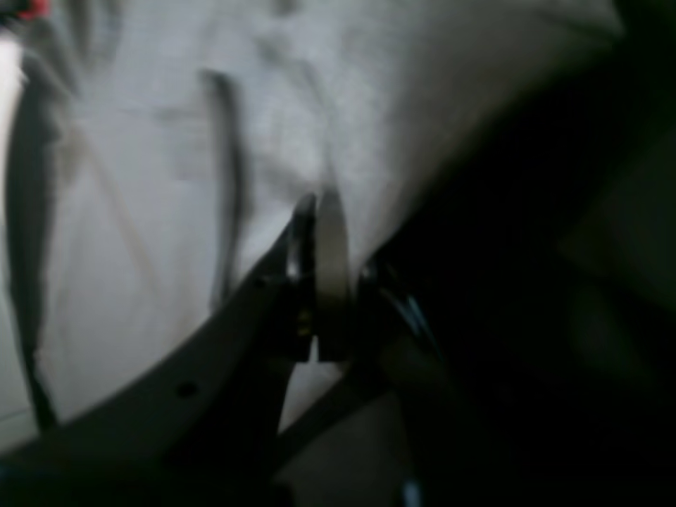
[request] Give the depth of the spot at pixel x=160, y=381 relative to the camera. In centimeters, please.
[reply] 6.0 centimeters
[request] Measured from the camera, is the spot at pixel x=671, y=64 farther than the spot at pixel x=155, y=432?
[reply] yes
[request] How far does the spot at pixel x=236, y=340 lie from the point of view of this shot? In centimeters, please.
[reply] 6.9 centimeters
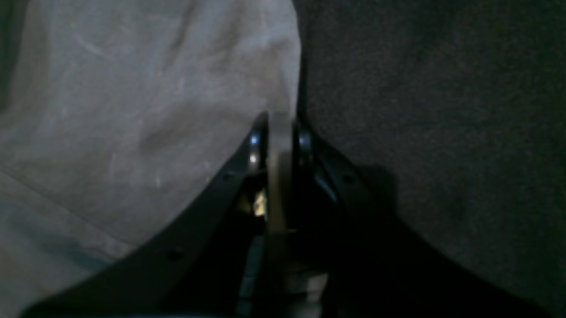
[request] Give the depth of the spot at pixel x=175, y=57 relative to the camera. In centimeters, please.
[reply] 12.0 centimeters
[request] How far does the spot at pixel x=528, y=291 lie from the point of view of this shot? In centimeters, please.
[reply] 11.4 centimeters
